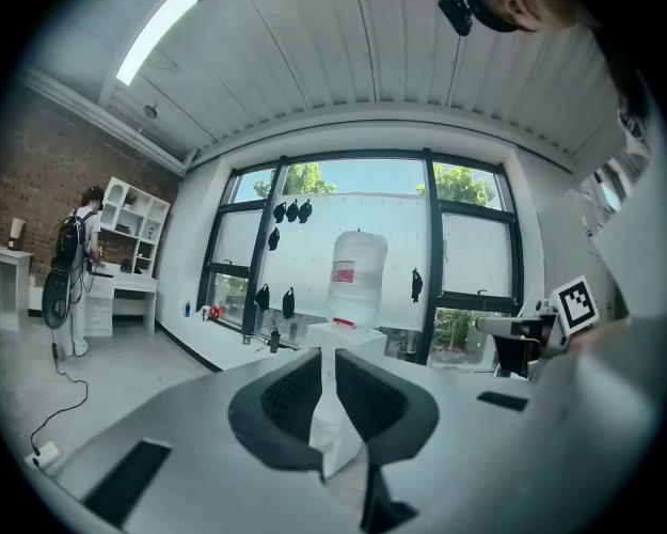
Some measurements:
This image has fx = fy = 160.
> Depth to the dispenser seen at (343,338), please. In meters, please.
0.61 m
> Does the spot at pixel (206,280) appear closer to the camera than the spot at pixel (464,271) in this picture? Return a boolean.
false
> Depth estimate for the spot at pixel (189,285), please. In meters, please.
1.68 m
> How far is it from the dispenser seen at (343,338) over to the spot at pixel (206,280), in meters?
2.22 m
